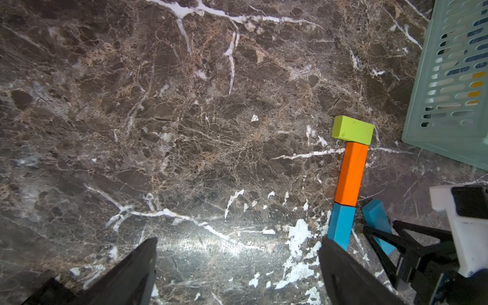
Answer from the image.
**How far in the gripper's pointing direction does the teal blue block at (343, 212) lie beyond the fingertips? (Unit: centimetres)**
Around 13.0 cm forward.

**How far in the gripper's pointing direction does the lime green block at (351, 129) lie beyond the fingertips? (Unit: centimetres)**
Around 17.6 cm forward.

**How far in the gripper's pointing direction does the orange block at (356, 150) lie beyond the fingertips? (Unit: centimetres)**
Around 16.7 cm forward.

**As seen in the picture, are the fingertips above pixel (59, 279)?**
Yes.

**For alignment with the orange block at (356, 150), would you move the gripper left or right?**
Should be right.

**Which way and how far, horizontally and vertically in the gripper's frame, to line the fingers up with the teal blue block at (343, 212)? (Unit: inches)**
Go 6.2 in to the right and 4.1 in down.

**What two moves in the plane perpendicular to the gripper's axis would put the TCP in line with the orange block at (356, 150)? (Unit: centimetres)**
Aligning the claw with the orange block at (356, 150) in the gripper frame takes 17.7 cm to the right and 2.5 cm down.

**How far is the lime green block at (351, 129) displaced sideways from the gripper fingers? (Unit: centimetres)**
Best guess: 16.6 cm to the right.

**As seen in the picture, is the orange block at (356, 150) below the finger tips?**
No.

